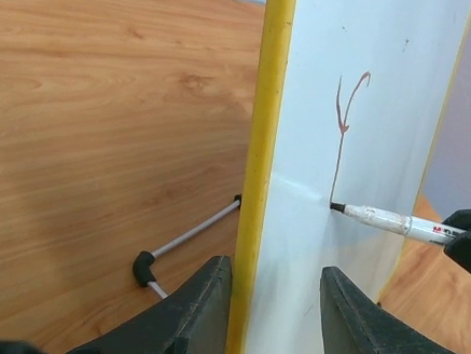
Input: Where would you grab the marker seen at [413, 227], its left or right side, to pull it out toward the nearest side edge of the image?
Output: right
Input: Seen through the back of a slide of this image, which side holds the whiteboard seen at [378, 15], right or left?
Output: left
